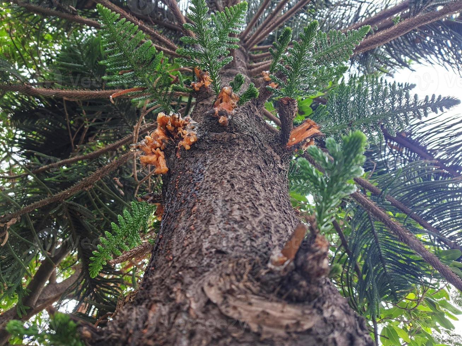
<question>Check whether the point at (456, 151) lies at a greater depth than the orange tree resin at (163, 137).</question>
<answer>Yes</answer>
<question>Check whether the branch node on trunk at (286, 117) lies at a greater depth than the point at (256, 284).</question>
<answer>Yes</answer>
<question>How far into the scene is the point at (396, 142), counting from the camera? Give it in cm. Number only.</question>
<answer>95.0</answer>
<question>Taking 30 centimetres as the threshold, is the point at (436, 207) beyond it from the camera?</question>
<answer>Yes</answer>
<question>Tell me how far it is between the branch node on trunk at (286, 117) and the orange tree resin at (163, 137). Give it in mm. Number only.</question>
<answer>183</answer>
